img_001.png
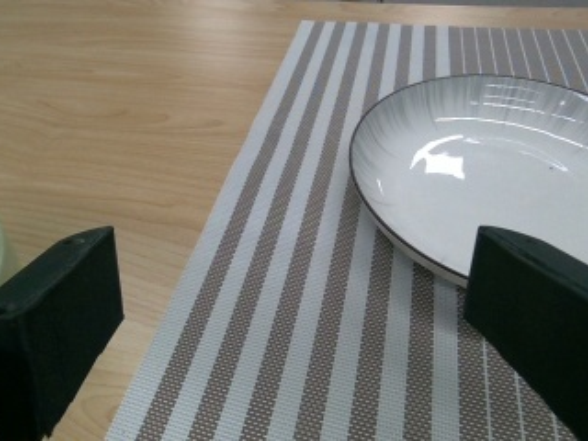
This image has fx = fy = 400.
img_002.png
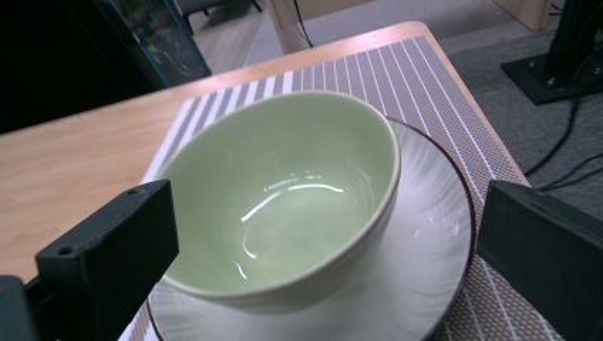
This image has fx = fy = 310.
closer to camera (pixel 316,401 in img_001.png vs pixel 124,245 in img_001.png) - pixel 316,401 in img_001.png
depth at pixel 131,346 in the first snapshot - 203 millimeters
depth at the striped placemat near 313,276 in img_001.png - 228 millimeters
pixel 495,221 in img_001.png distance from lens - 247 millimeters
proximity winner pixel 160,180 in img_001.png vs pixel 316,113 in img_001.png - pixel 160,180 in img_001.png
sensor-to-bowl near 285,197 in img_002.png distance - 207 millimeters
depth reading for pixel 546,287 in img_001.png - 75 millimeters
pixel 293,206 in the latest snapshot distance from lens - 204 millimeters
